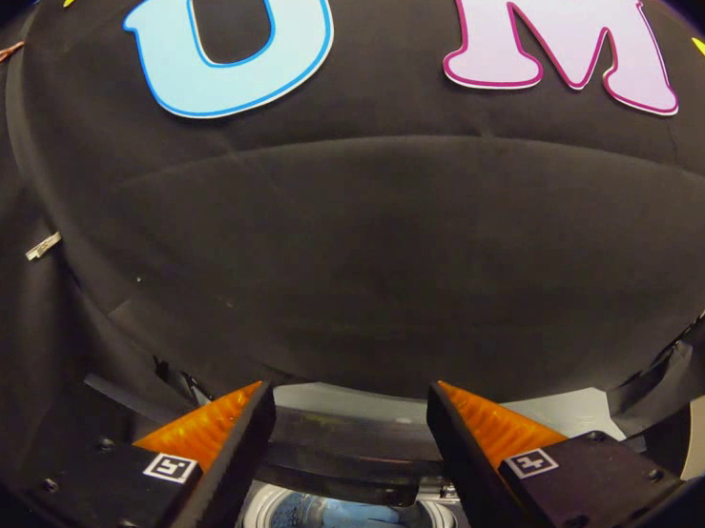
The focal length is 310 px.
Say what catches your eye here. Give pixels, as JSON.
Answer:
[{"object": "dark raised lid", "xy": [344, 466]}]

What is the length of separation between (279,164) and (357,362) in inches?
19.30

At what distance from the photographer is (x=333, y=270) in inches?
18.79

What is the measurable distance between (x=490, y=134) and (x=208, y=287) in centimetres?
55.9

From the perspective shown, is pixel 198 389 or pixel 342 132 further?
pixel 198 389

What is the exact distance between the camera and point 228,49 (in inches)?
10.65

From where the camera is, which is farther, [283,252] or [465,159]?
[283,252]

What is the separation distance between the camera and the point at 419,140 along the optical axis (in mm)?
324

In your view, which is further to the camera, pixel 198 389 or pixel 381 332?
pixel 198 389

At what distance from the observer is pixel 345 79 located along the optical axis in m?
0.289

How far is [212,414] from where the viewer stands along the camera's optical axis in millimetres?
108

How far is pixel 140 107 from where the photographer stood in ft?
1.086

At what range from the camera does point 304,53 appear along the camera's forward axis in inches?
10.69

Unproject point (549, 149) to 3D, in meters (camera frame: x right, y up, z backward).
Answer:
(0.232, 0.156, -0.291)

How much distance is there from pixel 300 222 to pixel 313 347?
1.110 feet

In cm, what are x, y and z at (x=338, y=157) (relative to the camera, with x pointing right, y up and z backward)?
(-1.7, 14.7, -35.7)

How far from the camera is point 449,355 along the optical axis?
57.3 centimetres

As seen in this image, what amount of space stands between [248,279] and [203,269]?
3.77 inches
